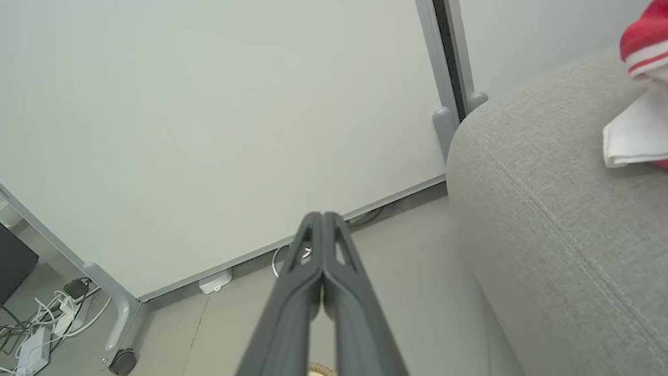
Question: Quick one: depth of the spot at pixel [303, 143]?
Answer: 722 mm

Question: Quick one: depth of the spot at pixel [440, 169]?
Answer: 795 mm

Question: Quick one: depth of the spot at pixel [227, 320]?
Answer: 796 mm

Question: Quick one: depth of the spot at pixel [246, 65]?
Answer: 630 mm

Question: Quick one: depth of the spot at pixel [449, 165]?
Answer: 477 mm

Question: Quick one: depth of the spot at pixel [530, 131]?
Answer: 337 mm

